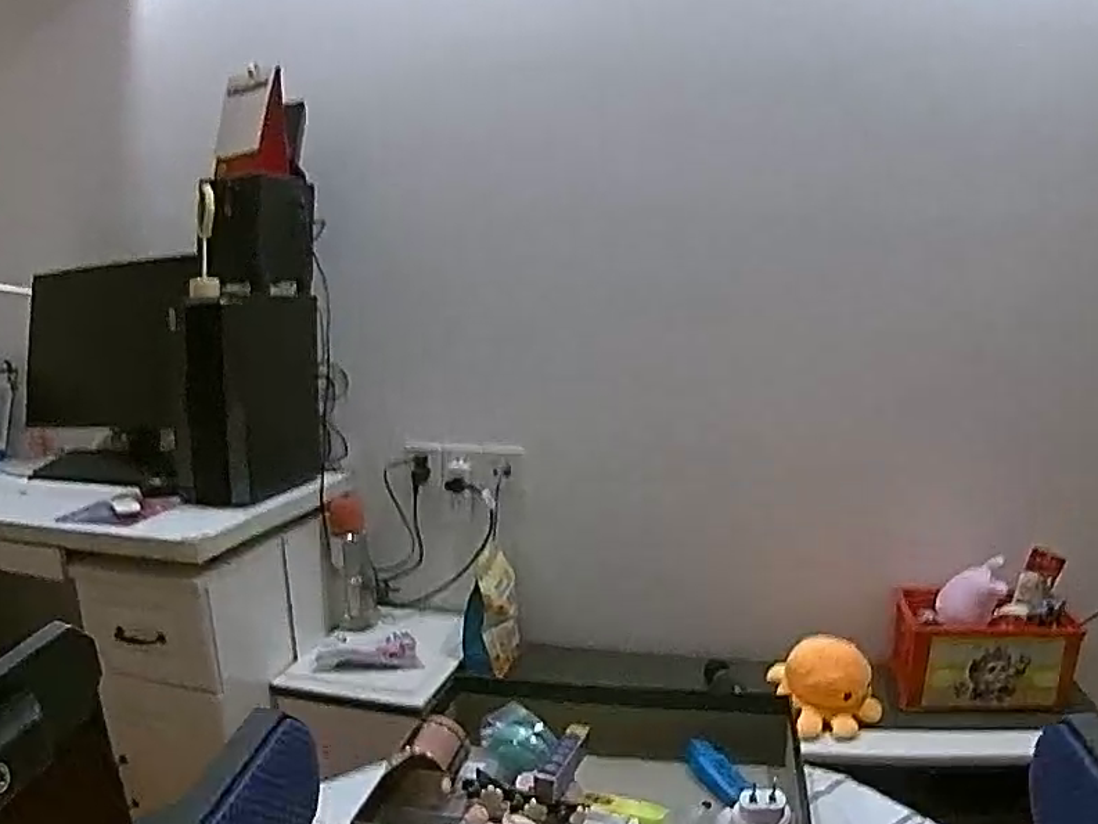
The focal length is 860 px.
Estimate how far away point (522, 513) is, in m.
1.627
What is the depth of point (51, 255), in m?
1.662
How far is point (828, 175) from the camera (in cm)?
145.6
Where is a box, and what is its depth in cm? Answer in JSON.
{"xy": [1012, 664], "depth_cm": 136.4}
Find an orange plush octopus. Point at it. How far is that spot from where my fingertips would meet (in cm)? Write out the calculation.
Where the fingertips would meet: at (674, 715), depth ≈ 12.9 cm
Orange plush octopus: at (827, 676), depth ≈ 131.7 cm
Ahead = object depth − fingertip depth = 131.7 − 12.9 = 118.8 cm
Right of the fingertips ≈ 25.2 cm
Down from the fingertips ≈ 27.5 cm
Distance = √(ahead² + right² + down²) = √(118.8² + 25.2² + 27.5²) = 124.5 cm
